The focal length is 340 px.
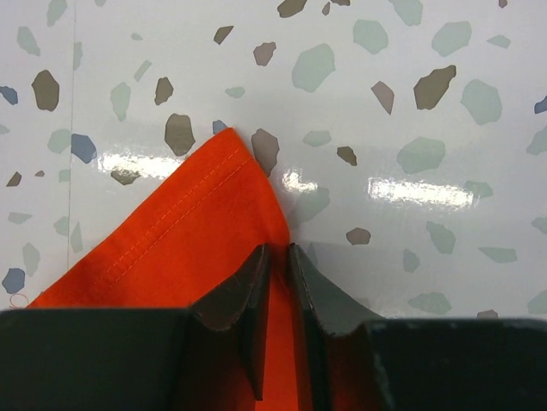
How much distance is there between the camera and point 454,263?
0.141 metres

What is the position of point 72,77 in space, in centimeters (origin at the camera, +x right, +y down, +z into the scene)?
(-9.5, -6.1, 16.1)

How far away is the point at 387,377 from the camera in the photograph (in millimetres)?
29

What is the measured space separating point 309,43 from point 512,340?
13.8cm

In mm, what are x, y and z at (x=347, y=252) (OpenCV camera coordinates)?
(33, 21, 148)

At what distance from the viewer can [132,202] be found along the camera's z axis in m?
0.162

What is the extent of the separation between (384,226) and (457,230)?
0.030 m

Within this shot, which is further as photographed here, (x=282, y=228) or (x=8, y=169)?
(x=8, y=169)

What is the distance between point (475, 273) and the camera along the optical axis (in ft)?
0.461

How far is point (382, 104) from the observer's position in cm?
14.0

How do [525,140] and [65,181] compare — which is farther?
[65,181]

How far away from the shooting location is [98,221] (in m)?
0.166

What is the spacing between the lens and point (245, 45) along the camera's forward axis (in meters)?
0.147

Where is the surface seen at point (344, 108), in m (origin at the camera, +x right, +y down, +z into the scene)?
(0.030, -0.041, 0.143)

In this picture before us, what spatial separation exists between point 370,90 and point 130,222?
0.123 m

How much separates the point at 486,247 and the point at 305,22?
0.121m

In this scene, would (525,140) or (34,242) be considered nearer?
(525,140)

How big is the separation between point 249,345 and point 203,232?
0.280 ft

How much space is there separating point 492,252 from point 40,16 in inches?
9.04

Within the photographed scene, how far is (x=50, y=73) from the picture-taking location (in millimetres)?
163

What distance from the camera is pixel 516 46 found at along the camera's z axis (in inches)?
5.13
